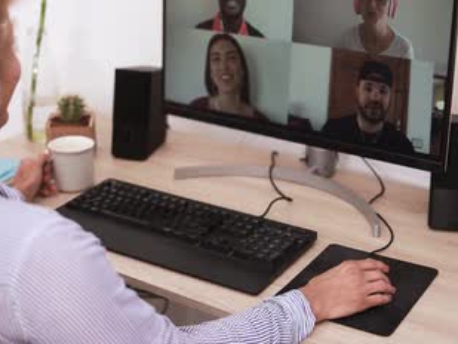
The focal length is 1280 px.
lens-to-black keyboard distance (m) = 2.46
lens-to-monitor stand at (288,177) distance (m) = 2.75
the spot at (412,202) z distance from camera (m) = 2.67
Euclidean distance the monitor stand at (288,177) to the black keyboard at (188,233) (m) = 0.37
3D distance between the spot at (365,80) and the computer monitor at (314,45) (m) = 0.13
